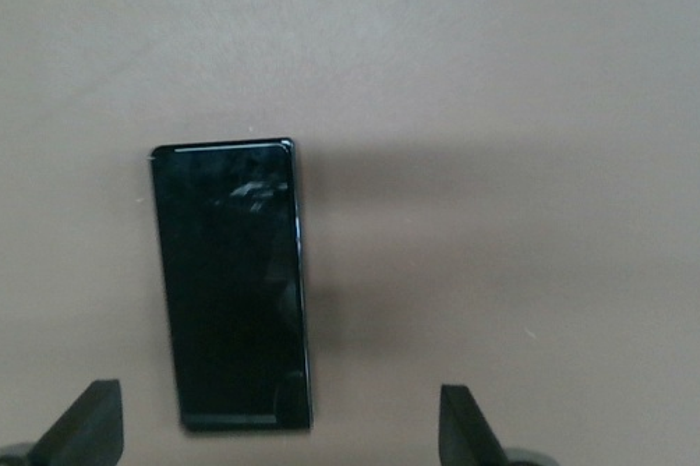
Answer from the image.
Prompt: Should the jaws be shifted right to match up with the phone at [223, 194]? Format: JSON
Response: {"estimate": false}

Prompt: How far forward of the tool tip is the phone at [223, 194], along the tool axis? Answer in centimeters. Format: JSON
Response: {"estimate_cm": 10.2}

